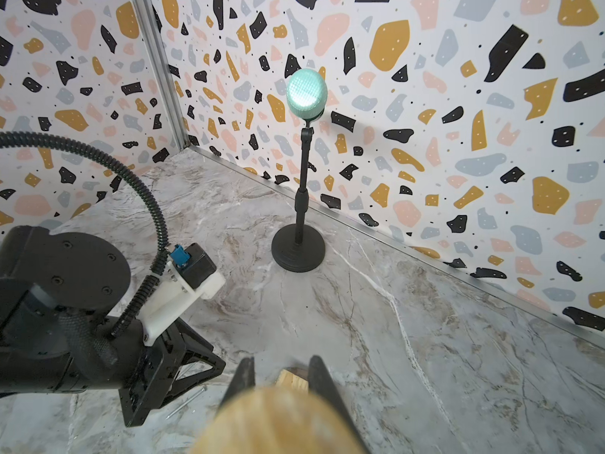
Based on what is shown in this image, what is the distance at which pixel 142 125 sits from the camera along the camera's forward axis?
0.691 metres

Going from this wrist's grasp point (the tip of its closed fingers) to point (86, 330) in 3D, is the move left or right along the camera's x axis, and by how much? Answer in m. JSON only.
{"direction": "left", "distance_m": 0.129}

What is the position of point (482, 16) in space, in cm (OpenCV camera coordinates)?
(22.9, -25.2, 34.6)

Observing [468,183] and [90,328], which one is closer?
[90,328]

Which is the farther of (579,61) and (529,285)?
(529,285)

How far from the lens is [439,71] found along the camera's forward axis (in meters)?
0.399

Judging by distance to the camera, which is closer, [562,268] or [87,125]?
[562,268]

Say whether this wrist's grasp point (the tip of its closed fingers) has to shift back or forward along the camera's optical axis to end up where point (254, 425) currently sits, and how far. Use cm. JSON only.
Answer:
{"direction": "back", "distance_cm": 2.4}

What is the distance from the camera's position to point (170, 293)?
0.234 metres

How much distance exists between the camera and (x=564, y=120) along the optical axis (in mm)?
365

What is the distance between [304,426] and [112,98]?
0.798m

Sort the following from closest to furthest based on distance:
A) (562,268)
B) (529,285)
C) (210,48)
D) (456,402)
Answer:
(456,402)
(562,268)
(529,285)
(210,48)

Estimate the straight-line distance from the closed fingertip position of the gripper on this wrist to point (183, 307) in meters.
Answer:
0.179

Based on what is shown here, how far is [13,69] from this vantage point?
1.449 feet

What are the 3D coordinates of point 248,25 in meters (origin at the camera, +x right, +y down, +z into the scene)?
(-0.109, -0.374, 0.498)

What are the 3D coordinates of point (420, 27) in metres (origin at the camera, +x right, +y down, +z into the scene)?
(0.167, -0.267, 0.380)

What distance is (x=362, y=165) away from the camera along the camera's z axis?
554mm

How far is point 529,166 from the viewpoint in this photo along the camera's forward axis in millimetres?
412

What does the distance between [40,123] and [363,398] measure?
0.801m

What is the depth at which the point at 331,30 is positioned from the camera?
17.19 inches

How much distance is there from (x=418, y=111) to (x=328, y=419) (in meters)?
0.477

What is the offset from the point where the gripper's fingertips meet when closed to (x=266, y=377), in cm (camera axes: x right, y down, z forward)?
(-5.0, 16.5, 29.4)

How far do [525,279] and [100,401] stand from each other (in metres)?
0.740

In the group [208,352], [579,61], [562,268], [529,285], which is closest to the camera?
[208,352]

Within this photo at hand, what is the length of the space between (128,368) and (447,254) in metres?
0.583

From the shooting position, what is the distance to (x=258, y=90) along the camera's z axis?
0.576 m

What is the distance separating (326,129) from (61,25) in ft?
1.893
